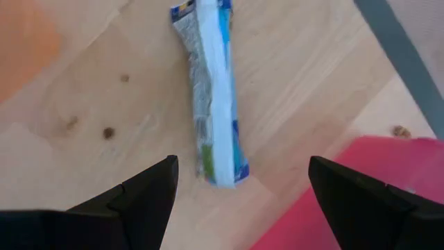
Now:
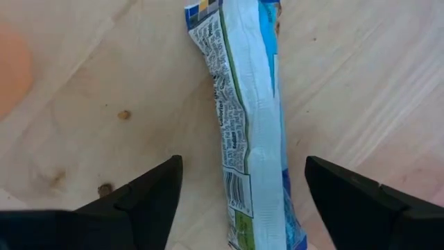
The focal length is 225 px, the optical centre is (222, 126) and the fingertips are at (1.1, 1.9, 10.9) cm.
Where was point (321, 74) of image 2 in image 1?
[260, 57]
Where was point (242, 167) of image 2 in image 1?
[206, 113]
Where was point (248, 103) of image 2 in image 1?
[210, 70]
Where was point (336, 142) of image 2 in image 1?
[270, 104]
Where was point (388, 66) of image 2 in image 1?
[304, 54]
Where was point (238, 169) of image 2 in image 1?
[204, 113]
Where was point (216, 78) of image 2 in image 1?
[191, 54]
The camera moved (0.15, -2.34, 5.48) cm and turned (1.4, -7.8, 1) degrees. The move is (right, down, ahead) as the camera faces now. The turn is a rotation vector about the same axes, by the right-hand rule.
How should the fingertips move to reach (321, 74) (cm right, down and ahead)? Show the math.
Same point in image 1: (260, 57)
Lens distortion: small
Without the rotation = (260, 57) rotated by (-1.4, 7.8, -1) degrees = (291, 60)
Disparity in x = 291 - 321 = -30 px
Pixels from centre = 291 - 222 = 69 px
Depth = (focal length * move right - pixels from centre * move ahead) / disparity = (225 * 0.15 - 69 * 5.48) / (-30) = (33.75 - 378.12) / (-30) = -344.37 / (-30) = 11.5 cm
Right of the camera = (x - centre x) * depth / focal length = (321 - 222) * 11.5 / 225 = 5.1 cm
Down from the camera = (y - centre y) * depth / focal length = (74 - 126) * 11.5 / 225 = -2.7 cm
From the fingertips = (right, down, depth) - fingertips = (5.1, -2.7, 11.5) - (1.1, 1.9, 10.9) = (4.0, -4.6, 0.6) cm
Would closing now pinch that exact spot? no
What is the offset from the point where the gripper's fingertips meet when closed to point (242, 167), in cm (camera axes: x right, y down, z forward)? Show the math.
Same point in image 1: (206, 113)
Lens distortion: small
Without the rotation = (206, 113) rotated by (-1.4, 7.8, -1) degrees = (237, 119)
Disparity in y = 119 - 167 = -48 px
Pixels from centre = 119 - 126 = -7 px
Depth = (focal length * move down - pixels from centre * move ahead) / disparity = (225 * (-2.34) - (-7) * 5.48) / (-48) = (-526.5 - (-38.36)) / (-48) = -488.14 / (-48) = 10.2 cm
Right of the camera = (x - centre x) * depth / focal length = (242 - 222) * 10.2 / 225 = 0.9 cm
Down from the camera = (y - centre y) * depth / focal length = (167 - 126) * 10.2 / 225 = 1.9 cm
From the fingertips = (right, down, depth) - fingertips = (0.9, 1.9, 10.2) - (1.1, 1.9, 10.9) = (-0.2, 0.0, -0.7) cm
Would closing now pinch that exact spot? yes
